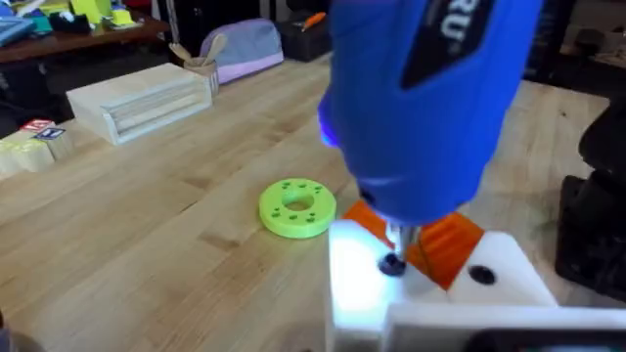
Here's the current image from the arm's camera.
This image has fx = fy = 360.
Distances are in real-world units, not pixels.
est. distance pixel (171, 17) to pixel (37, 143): 228.3cm
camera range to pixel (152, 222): 39.9cm
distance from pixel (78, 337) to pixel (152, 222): 13.6cm
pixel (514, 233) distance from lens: 40.7cm
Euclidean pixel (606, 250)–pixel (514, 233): 8.2cm
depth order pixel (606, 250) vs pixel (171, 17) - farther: pixel (171, 17)
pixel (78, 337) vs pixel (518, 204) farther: pixel (518, 204)
